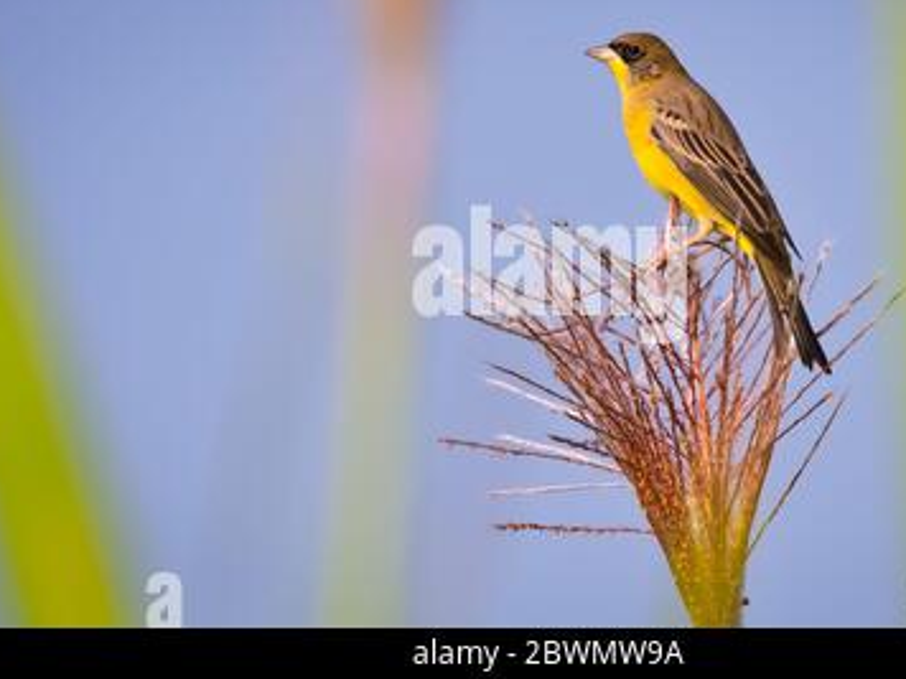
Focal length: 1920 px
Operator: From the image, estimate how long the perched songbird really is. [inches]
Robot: 6.3
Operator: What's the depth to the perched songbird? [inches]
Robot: 29.9
